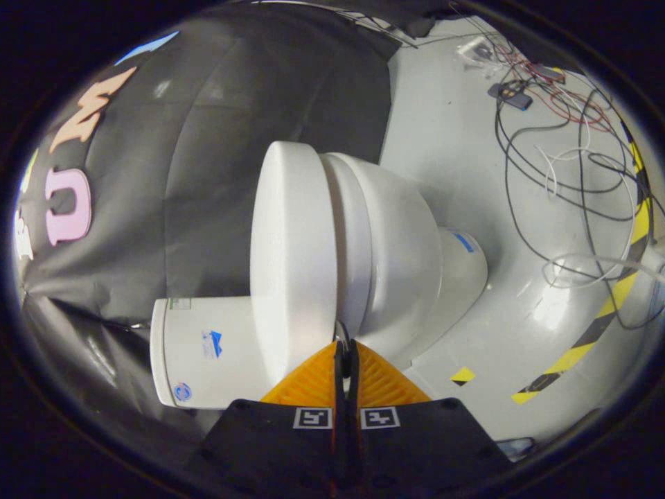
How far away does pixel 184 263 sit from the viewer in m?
0.548

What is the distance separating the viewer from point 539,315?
0.185 m

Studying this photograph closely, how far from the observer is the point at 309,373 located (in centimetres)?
9.9

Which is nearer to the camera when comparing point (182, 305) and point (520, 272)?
point (520, 272)

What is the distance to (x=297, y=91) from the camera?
0.461 m

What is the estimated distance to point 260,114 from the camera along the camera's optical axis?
1.513 ft

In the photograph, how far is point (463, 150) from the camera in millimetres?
315

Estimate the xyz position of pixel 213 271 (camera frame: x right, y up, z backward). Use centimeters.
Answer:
(-34.7, -6.8, -59.0)

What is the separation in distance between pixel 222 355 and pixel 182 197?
1.450 feet

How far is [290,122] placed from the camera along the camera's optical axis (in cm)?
49.7

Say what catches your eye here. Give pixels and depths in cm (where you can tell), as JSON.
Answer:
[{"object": "toilet lid", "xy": [293, 256]}, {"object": "bowl", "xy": [397, 242]}, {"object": "toilet tank", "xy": [206, 350], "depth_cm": 37.1}]

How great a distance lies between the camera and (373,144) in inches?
22.97

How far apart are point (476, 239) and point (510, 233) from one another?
0.206ft

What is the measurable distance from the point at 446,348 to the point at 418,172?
403 millimetres

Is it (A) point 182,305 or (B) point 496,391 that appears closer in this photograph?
(B) point 496,391

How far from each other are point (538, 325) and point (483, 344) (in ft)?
0.330

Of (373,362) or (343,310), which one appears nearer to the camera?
(373,362)

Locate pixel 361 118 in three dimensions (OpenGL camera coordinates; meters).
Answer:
(0.071, 0.425, -0.540)
